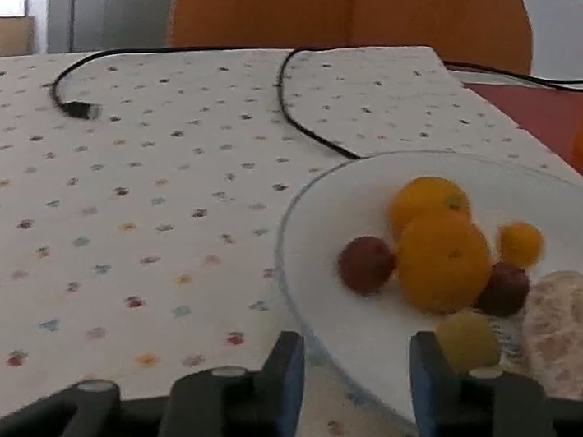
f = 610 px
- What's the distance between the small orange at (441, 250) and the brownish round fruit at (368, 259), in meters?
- ~0.032 meters
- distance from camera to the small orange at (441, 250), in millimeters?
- Somewhere near 251 millimeters.
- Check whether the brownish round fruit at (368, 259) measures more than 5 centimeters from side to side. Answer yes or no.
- No
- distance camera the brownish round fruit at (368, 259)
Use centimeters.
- That's 26.1 centimeters.
